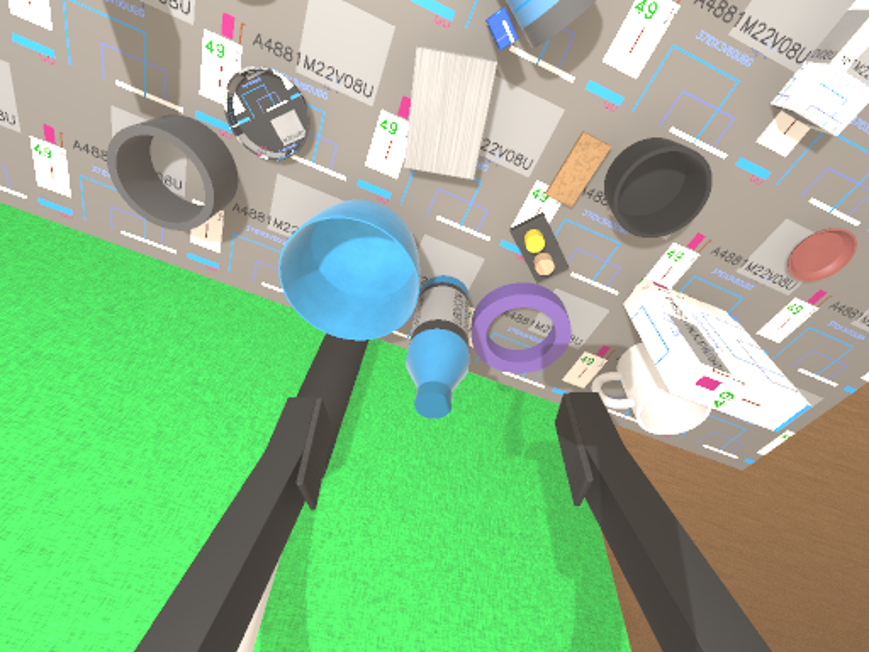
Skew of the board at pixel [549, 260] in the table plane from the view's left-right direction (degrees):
59 degrees
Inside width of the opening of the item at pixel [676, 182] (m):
0.07 m
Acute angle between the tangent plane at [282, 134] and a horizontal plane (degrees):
0 degrees
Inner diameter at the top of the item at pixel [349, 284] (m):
0.13 m
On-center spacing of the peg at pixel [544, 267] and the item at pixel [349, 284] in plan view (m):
0.18 m
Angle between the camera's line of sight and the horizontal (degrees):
54 degrees
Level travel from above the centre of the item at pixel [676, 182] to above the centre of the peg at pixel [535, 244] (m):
0.11 m
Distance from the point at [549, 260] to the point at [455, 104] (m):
0.16 m
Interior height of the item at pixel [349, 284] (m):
0.06 m
